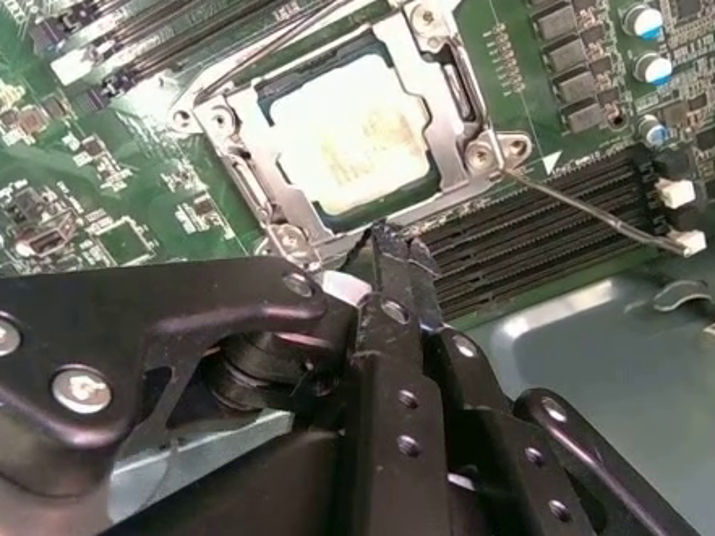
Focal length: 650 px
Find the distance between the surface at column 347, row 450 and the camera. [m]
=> About 0.080 meters
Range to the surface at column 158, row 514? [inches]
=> About 2.5 inches
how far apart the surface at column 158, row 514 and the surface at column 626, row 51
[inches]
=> About 7.5 inches
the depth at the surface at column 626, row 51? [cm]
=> About 19.9 centimeters
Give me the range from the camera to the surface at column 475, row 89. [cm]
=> About 19.6 centimeters
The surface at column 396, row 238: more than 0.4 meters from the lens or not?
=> No
